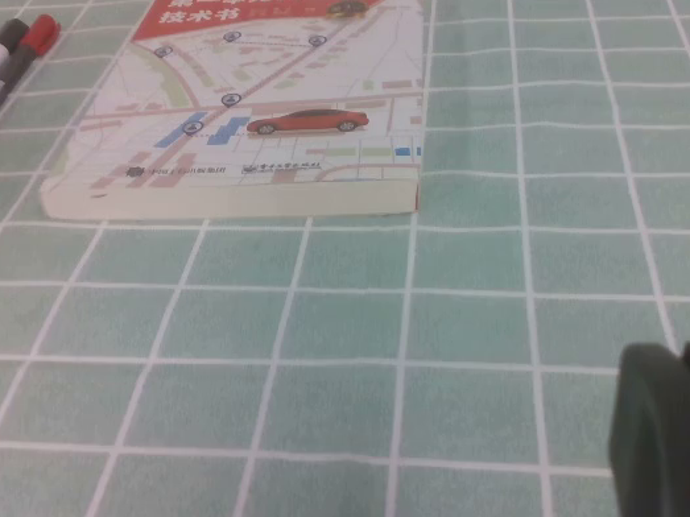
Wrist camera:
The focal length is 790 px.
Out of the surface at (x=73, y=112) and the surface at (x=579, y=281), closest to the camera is the surface at (x=579, y=281).
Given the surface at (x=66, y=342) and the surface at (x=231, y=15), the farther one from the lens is the surface at (x=231, y=15).
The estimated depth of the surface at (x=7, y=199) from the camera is 39.1 centimeters.
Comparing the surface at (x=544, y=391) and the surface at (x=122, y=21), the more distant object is the surface at (x=122, y=21).
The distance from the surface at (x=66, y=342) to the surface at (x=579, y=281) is 20.2 centimeters.
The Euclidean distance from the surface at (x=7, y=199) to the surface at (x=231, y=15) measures 18.0 centimeters.
